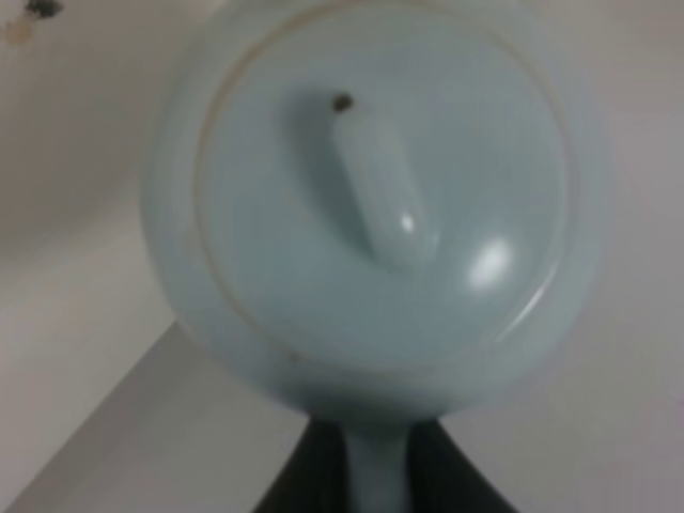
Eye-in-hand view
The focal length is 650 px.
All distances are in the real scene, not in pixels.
Operator: I'm wondering how far the point at (486, 421) is from the point at (137, 181). Roughly is fine.
Robot: around 25 centimetres
Operator: depth of the point at (137, 181)
Roughly is fine.
Robot: around 26 centimetres
Operator: For this photo, is the point at (136, 235) or the point at (245, 450) closer to the camera?
Robot: the point at (136, 235)
Operator: depth of the point at (611, 401) relative to the point at (309, 485), how much more
Roughly is fine.
Robot: around 28 centimetres
Operator: Need depth of the point at (635, 292) from the camera. Roughly is fine.
Robot: around 37 centimetres
Operator: How far does the camera sit from the point at (486, 421)? Roughly is fine.
Robot: around 39 centimetres
Operator: Please give distance of the point at (309, 485) from the point at (635, 292). Roughly is fine.
Robot: around 33 centimetres
Operator: how far apart the point at (136, 235) and the point at (245, 450)
Roughly is fine.
Robot: around 16 centimetres
